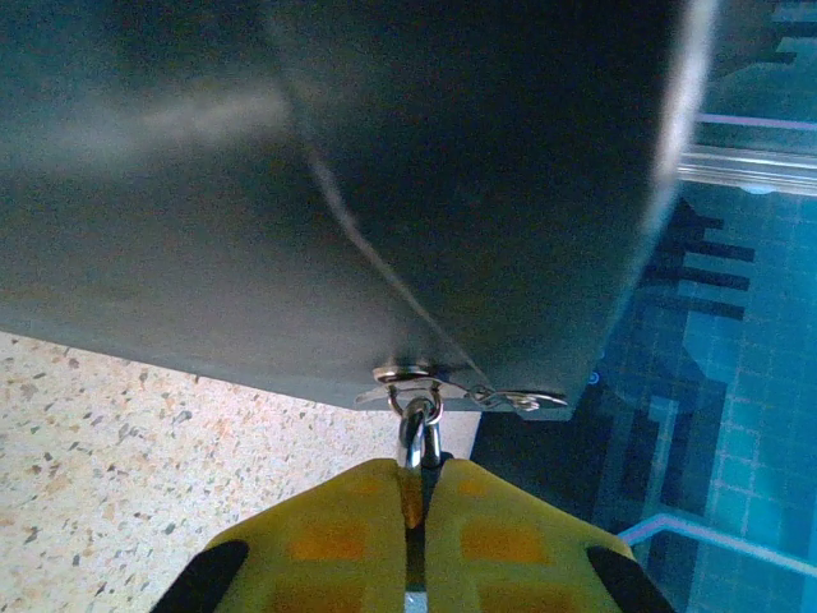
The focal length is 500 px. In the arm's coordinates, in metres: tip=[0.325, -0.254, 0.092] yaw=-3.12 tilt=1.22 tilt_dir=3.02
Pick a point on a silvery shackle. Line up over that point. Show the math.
Silvery shackle: pixel (412, 433)
Spot straight below the gripper: (101, 381)
Offset right in the image ≈ -0.003 m
Offset up in the image ≈ 0.018 m (as if seen from straight overhead; perspective puts the point's pixel below the landing spot)
Image right, in the arm's axes = (cos(yaw), sin(yaw)) = (cos(-3.12), sin(-3.12)) = (-1.000, -0.022)
Image up, in the arm's axes = (-sin(yaw), cos(yaw)) = (0.022, -1.000)
Move = offset right × image right + offset up × image up = -0.003 × (-1.000, -0.022) + 0.018 × (0.022, -1.000) = (0.003, -0.018) m
New position = tip + move = (0.325, -0.254) + (0.003, -0.018) = (0.328, -0.272) m
Distance to move = √(0.003² + (-0.018)²) = 0.018 m
Lined up already (within 0.02 m)? 0.018 < 0.02, so yes
